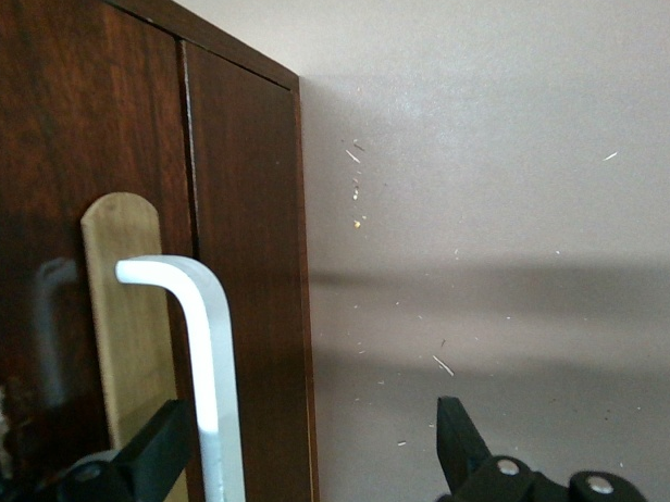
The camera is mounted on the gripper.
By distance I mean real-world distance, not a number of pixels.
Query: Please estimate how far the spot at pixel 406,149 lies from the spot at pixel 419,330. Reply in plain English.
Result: The estimated distance from the spot at pixel 419,330 to the spot at pixel 406,149 is 11.3 cm.
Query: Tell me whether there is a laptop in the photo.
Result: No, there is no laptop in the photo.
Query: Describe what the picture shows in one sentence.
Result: A dark brown wooden cabinet with a white curved handle on a pale wooden plate stands beside a plain grey surface dotted with small specks, with black gripper fingers at the bottom edge.
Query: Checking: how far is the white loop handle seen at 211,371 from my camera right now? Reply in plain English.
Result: Along the camera's viewing axis, the white loop handle seen at 211,371 is 12.3 cm out.
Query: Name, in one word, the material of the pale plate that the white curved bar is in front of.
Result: Wood
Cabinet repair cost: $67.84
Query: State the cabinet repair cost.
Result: The cabinet repair cost is $67.84.
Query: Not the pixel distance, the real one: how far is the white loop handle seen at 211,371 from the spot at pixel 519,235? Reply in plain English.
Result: The real-world distance between the white loop handle seen at 211,371 and the spot at pixel 519,235 is approximately 18.7 cm.
